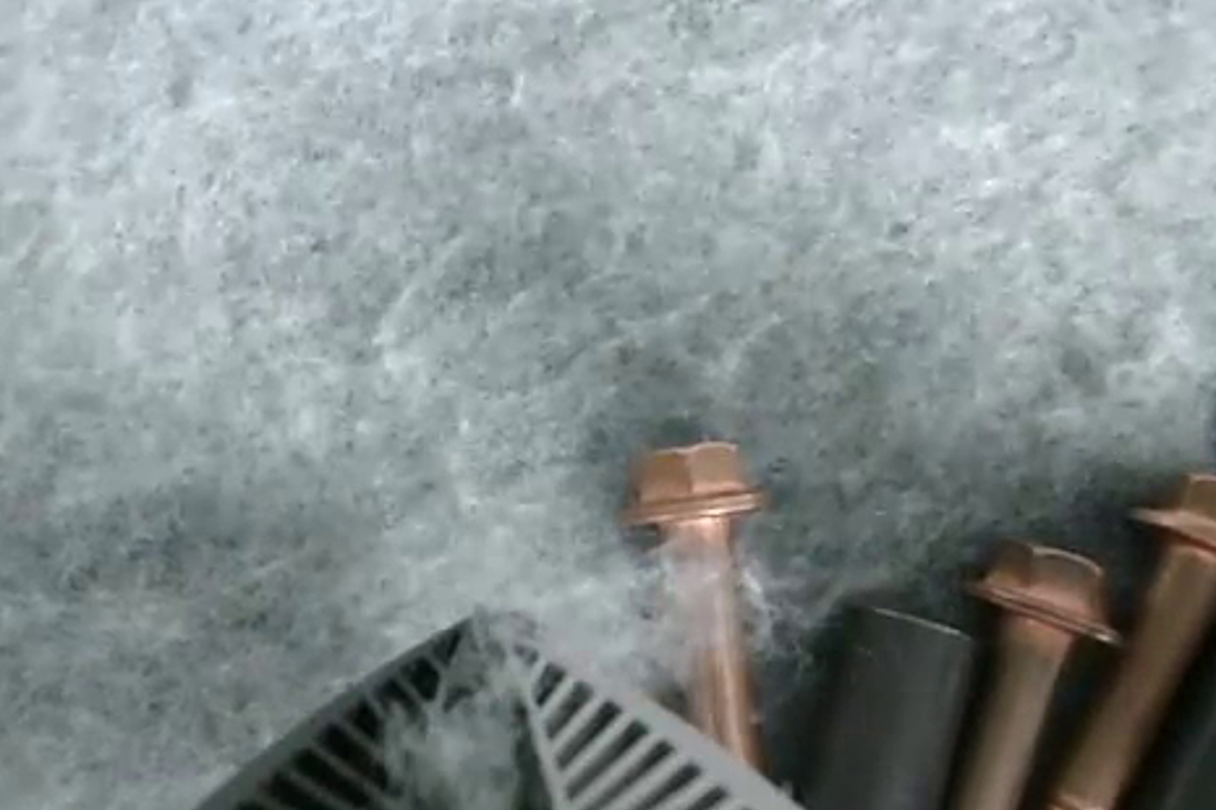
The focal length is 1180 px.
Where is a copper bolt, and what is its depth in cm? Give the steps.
Pixel: (702, 602)
Endpoints: (690, 700), (695, 444)
Size in the image = √((695 − 690)² + (700 − 444)²) = 256 px
Actual size ≈ 3.4 cm
Distance = focal length × actual size / size in the image = 1180 × 3.4 / 256 = 15.7 cm
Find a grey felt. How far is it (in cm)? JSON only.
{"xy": [111, 194], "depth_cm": 16.9}
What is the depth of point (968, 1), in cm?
16.8
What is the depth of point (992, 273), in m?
0.163
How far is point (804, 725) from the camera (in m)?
0.156
